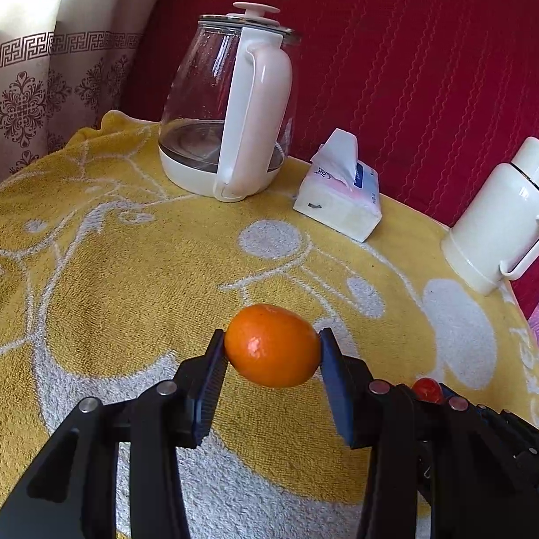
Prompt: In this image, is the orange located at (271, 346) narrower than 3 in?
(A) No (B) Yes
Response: (B) Yes

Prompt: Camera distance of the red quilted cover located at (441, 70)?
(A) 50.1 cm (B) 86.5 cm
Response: (A) 50.1 cm

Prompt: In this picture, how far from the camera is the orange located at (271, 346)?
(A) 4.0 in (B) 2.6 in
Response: (A) 4.0 in

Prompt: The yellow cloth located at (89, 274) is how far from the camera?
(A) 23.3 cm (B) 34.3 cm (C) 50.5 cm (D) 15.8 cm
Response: (D) 15.8 cm

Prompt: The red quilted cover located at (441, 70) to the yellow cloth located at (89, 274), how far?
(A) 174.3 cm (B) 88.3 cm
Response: (B) 88.3 cm

